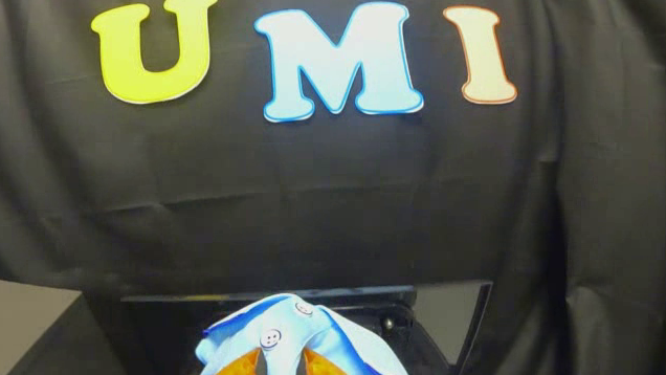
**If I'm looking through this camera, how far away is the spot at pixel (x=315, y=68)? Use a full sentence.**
The spot at pixel (x=315, y=68) sits 0.702 m from the camera.

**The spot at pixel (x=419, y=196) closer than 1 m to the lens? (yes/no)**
Yes

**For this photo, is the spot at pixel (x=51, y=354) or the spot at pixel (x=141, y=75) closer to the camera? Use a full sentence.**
The nearer to the camera, of the spot at pixel (x=51, y=354) and the spot at pixel (x=141, y=75), is the spot at pixel (x=51, y=354).

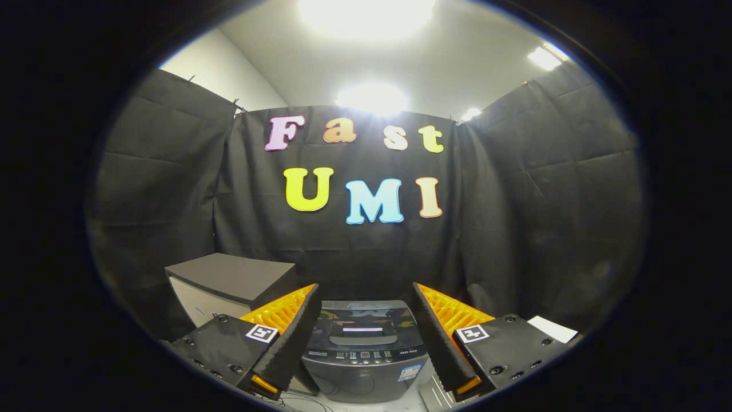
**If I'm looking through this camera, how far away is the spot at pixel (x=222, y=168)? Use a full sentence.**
The spot at pixel (x=222, y=168) sits 0.752 m from the camera.

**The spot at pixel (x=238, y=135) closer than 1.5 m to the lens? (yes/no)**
Yes

